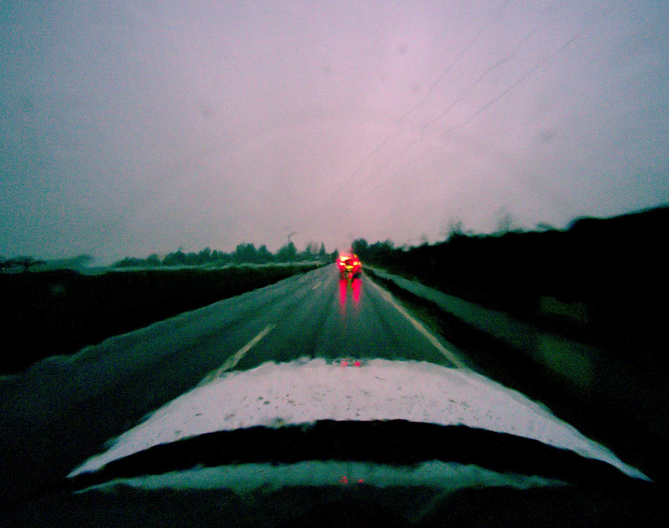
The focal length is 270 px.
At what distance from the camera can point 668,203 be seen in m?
12.3

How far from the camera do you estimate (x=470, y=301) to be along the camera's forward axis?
10.9 m

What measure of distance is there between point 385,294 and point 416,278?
424 inches

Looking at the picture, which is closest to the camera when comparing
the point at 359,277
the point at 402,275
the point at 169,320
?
the point at 169,320

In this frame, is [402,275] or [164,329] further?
[402,275]

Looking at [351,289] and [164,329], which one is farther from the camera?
[351,289]

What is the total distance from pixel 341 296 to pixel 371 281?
5.37 metres

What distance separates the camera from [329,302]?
9504 mm

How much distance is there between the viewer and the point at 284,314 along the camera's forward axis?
770 cm

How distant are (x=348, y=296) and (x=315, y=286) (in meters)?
7.58

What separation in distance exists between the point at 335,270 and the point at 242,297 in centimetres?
1027

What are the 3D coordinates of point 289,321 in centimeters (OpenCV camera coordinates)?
(-110, 142, 683)

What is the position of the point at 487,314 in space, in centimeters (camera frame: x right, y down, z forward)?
(469, 151, 803)

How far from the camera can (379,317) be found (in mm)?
6836

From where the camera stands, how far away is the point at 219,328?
6501 millimetres

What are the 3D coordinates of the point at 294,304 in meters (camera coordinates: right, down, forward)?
(-1.37, 1.37, 9.44)

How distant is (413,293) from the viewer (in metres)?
11.9

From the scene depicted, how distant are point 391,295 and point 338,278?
36.0 feet

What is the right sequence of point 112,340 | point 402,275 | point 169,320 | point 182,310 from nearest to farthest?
point 112,340 → point 169,320 → point 182,310 → point 402,275

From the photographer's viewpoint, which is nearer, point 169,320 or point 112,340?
point 112,340

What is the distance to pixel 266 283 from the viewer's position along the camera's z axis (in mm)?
20577

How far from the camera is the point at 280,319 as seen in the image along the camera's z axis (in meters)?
6.97

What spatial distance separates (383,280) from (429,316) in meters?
12.3
